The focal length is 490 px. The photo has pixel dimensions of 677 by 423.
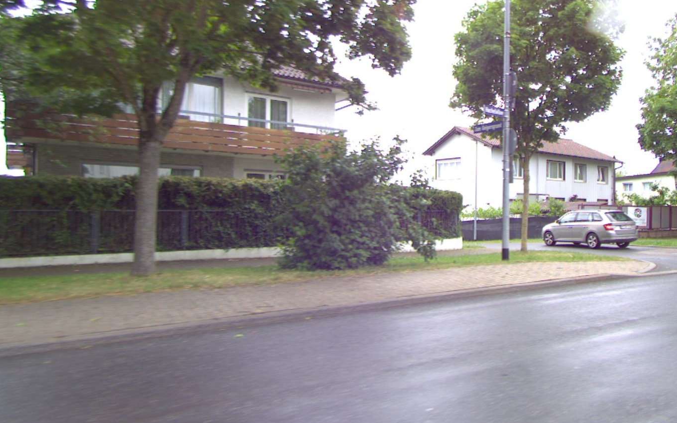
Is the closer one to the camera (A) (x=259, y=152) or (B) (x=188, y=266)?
(B) (x=188, y=266)

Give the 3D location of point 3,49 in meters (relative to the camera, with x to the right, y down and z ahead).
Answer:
(-7.03, -3.32, 11.22)

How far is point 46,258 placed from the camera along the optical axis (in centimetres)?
1153

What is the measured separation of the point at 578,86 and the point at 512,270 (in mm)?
6414

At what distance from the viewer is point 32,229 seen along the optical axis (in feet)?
38.1

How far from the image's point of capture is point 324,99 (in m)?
20.5

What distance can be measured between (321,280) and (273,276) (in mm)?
927

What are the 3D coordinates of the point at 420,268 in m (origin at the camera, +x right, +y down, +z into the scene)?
(1.47, 0.96, 8.63)

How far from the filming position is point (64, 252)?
1171cm

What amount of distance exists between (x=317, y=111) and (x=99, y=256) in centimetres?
1071

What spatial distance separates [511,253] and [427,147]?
28.5 meters

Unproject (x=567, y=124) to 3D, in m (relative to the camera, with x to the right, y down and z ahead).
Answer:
(6.55, -2.38, 13.38)

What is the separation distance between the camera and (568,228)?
18.9 metres

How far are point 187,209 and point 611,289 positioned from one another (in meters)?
10.6

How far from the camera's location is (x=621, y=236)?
16700 millimetres

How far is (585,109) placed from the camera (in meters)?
13.3

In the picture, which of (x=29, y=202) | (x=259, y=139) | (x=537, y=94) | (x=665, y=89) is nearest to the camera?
(x=29, y=202)

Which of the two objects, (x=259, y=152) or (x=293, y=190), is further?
(x=259, y=152)

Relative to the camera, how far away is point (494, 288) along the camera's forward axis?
7330 mm

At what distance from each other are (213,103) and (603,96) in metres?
13.2

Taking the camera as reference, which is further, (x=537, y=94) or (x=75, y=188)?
(x=537, y=94)

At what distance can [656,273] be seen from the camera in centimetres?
887

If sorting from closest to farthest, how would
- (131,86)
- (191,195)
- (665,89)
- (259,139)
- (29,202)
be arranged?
(131,86)
(29,202)
(191,195)
(259,139)
(665,89)
